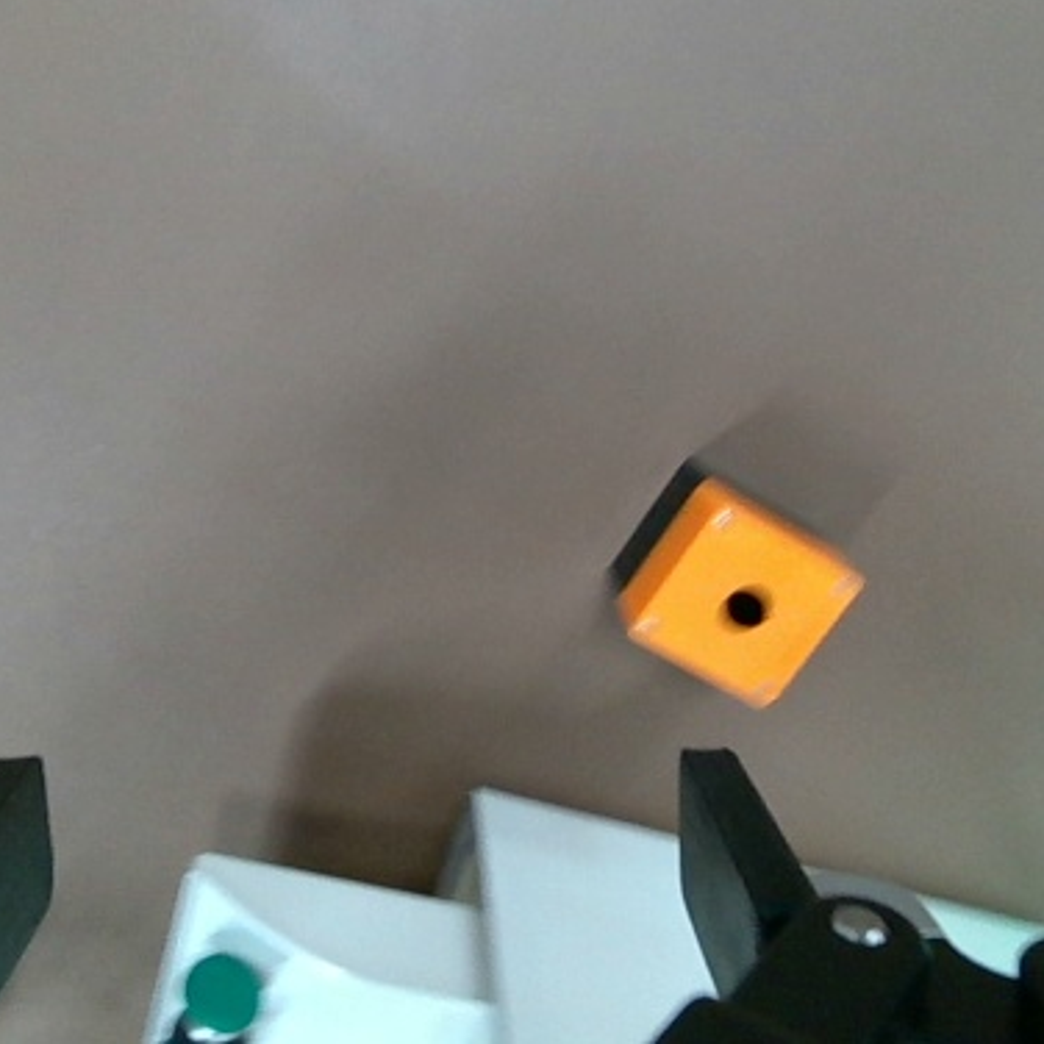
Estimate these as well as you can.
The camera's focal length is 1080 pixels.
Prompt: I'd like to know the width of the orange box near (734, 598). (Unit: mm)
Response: ~95 mm

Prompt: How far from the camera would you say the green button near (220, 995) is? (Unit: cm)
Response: ~48.1 cm

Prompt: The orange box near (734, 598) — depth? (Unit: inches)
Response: ~19.3 in

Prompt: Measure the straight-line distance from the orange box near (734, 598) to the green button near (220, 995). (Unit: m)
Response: ~0.294 m

